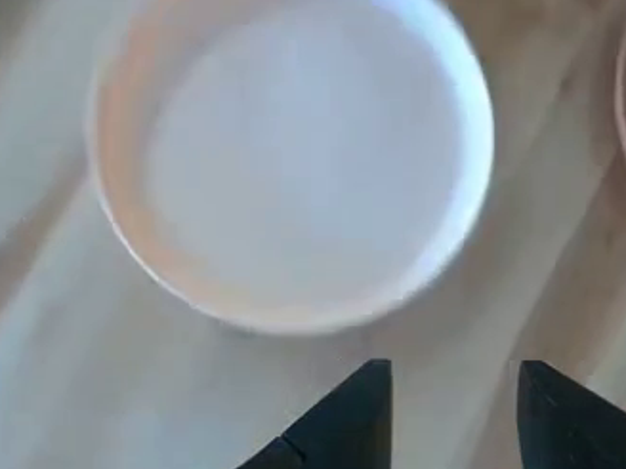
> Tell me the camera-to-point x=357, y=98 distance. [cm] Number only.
31.6
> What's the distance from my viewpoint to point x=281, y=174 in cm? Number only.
31.3
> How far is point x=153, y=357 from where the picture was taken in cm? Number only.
30.6
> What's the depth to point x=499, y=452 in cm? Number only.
29.1
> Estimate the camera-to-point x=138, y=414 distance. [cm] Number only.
30.3
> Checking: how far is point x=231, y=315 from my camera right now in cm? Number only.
28.6
